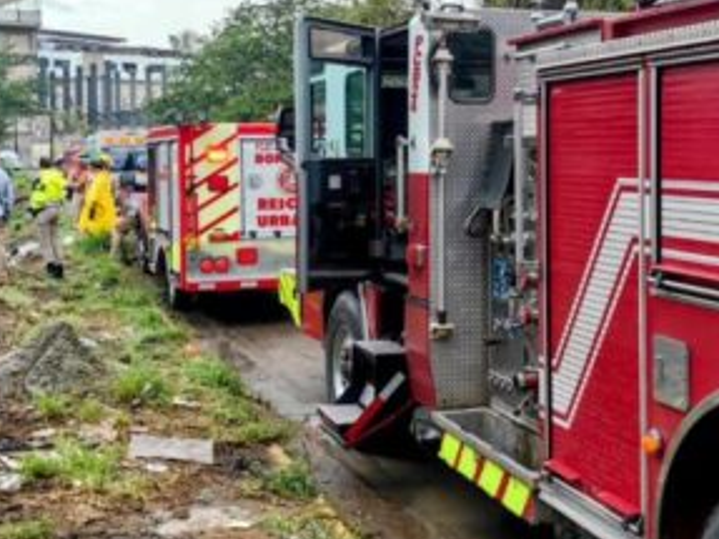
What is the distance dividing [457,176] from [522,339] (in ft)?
2.98

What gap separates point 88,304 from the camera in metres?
12.5

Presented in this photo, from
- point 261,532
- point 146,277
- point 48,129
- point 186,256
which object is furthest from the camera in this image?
point 48,129

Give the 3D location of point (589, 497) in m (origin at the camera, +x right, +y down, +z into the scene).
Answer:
(0.88, 0.87, 4.08)

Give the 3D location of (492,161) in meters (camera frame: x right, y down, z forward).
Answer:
(0.71, -0.57, 5.51)

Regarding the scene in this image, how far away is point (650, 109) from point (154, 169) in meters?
11.6

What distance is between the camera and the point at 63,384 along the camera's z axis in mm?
7767

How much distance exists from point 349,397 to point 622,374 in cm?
319

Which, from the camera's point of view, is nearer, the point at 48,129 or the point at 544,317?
the point at 544,317

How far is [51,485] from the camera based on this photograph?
18.9ft

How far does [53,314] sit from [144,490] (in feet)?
20.1

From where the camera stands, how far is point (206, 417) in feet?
24.1

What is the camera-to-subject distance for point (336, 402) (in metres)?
6.93

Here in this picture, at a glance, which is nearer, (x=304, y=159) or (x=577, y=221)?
(x=577, y=221)

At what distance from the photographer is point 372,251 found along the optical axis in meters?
6.81

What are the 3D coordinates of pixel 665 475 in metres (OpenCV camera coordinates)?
(1.01, 0.67, 3.49)

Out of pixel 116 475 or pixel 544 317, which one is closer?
pixel 544 317

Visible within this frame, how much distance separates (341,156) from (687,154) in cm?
388

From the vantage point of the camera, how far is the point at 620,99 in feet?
12.2

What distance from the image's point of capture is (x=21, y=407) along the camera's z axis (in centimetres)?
722

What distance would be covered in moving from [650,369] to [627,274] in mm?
349

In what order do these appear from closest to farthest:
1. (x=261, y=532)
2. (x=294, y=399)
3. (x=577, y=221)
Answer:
(x=577, y=221) → (x=261, y=532) → (x=294, y=399)

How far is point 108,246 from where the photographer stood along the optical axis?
19.1 meters
